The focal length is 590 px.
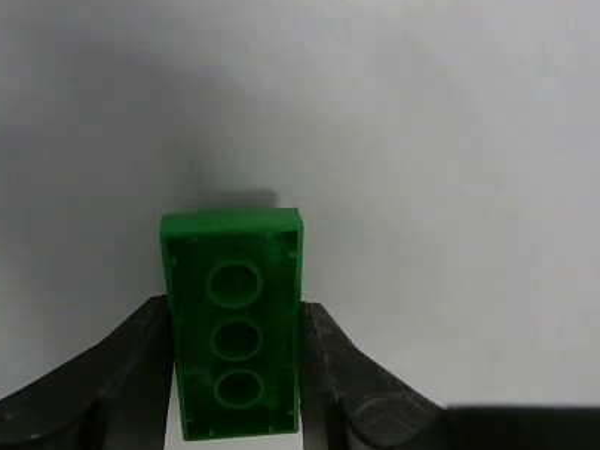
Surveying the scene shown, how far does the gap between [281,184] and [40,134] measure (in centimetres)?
5.5

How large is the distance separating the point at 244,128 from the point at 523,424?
0.107 m

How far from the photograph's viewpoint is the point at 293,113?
133 mm

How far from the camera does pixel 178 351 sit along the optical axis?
13.6cm

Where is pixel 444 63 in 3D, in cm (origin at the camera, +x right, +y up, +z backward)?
(3.2, 3.6, -13.5)

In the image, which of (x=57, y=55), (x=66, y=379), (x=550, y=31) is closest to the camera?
(x=66, y=379)

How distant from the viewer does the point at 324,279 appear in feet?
0.522

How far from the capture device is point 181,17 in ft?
0.384

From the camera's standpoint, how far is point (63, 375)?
90 mm

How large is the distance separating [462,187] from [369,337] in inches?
2.05

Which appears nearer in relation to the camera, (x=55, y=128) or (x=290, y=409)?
(x=55, y=128)

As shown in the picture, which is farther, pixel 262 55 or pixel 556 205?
pixel 556 205

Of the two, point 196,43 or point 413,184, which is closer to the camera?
point 196,43

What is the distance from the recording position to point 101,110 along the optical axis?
4.81 inches

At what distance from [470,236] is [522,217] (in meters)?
0.015

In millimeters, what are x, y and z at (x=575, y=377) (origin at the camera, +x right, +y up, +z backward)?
(96, -53, -207)

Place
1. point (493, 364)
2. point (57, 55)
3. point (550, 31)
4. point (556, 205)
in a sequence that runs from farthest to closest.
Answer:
point (493, 364)
point (556, 205)
point (550, 31)
point (57, 55)

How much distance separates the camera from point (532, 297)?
18.1cm

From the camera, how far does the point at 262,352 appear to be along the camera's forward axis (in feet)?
0.473

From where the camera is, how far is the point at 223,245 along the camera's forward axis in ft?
0.426

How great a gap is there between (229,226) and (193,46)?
0.124 ft

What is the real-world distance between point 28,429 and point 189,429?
9.1 cm

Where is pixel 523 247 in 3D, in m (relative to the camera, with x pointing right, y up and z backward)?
(0.063, -0.006, -0.170)
